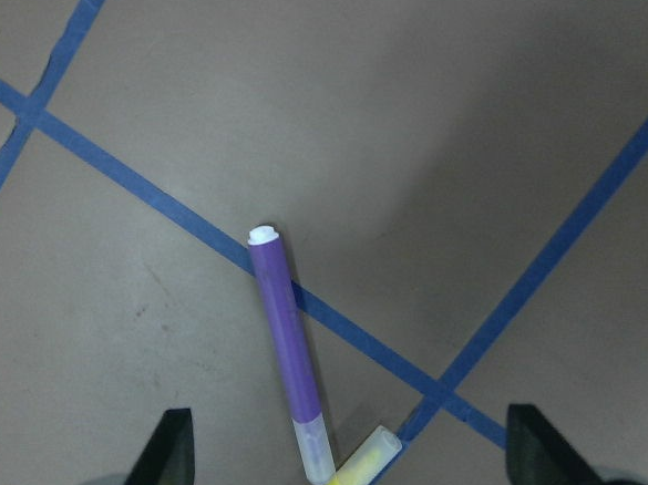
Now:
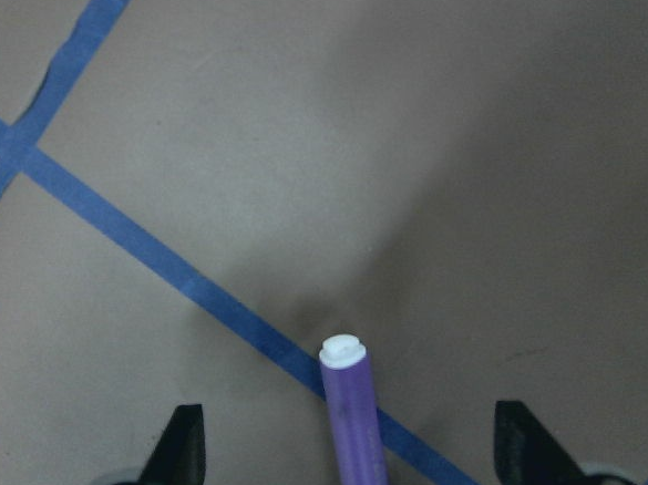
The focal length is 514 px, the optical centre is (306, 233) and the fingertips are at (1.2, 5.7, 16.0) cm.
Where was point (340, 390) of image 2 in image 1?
[263, 260]
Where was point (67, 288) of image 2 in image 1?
[70, 208]
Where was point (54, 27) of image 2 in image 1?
[52, 28]
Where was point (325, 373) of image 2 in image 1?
[251, 251]
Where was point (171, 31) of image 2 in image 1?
[130, 25]
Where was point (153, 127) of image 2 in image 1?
[124, 92]
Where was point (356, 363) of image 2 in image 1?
[271, 241]
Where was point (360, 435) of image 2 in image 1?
[280, 293]
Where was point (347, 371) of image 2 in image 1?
[265, 247]
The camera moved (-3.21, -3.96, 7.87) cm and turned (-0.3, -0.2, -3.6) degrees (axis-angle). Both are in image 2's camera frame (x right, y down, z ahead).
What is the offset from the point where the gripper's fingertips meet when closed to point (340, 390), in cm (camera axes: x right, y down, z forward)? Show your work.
Match in image 1: (263, 260)
Lens distortion: small
Corrected for the turn = (263, 260) rotated by (0.3, 0.2, 3.6) degrees = (263, 255)
Disparity in y = 255 - 390 = -135 px
Pixels from centre = 255 - 233 = 22 px
Depth = (focal length * move down - pixels from centre * move ahead) / disparity = (514 * (-3.96) - 22 * 7.87) / (-135) = (-2035.44 - 173.14) / (-135) = -2208.58 / (-135) = 16.4 cm
Right of the camera = (x - centre x) * depth / focal length = (340 - 306) * 16.4 / 514 = 1.1 cm
Down from the camera = (y - centre y) * depth / focal length = (390 - 233) * 16.4 / 514 = 5.0 cm
Offset = (right, down, depth) - fingertips = (1.1, 5.0, 16.4) - (1.2, 5.7, 16.0) = (-0.1, -0.7, 0.4) cm
Would closing now pinch that exact spot? yes
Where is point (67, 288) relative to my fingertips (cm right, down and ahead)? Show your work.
Match in image 1: (70, 208)
Lens distortion: small
Corrected for the turn = (70, 208) rotated by (0.3, 0.2, 3.6) degrees = (74, 191)
Disparity in y = 191 - 288 = -97 px
Pixels from centre = 191 - 233 = -42 px
Depth = (focal length * move down - pixels from centre * move ahead) / disparity = (514 * (-3.96) - (-42) * 7.87) / (-97) = (-2035.44 - (-330.54)) / (-97) = -1704.9 / (-97) = 17.6 cm
Right of the camera = (x - centre x) * depth / focal length = (67 - 306) * 17.6 / 514 = -8.2 cm
Down from the camera = (y - centre y) * depth / focal length = (288 - 233) * 17.6 / 514 = 1.9 cm
Offset = (right, down, depth) - fingertips = (-8.2, 1.9, 17.6) - (1.2, 5.7, 16.0) = (-9.4, -3.8, 1.6) cm
Would closing now pinch that exact spot? no
